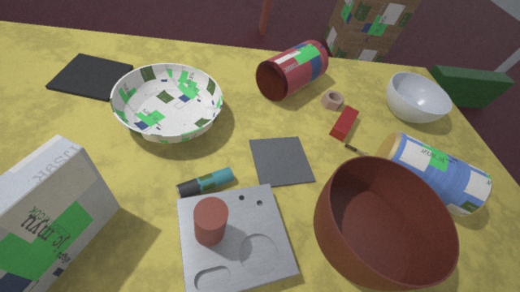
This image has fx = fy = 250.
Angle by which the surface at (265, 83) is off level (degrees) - 90°
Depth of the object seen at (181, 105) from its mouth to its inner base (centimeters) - 3.4 cm
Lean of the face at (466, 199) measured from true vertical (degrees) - 28°
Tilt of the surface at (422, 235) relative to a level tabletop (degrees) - 81°
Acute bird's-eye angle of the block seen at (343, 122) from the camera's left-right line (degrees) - 58°
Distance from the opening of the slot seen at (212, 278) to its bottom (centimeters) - 0.6 cm
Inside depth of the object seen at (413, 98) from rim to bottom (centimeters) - 3.9 cm
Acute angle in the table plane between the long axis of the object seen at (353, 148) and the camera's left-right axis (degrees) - 28°
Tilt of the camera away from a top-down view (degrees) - 39°
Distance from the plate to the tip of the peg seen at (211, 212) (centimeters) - 4.8 cm
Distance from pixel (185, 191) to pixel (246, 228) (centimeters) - 7.7 cm
